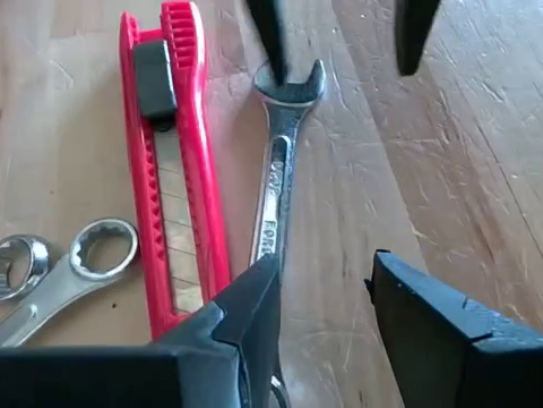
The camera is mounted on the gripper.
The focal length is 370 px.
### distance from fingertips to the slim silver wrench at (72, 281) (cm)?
8.3 cm

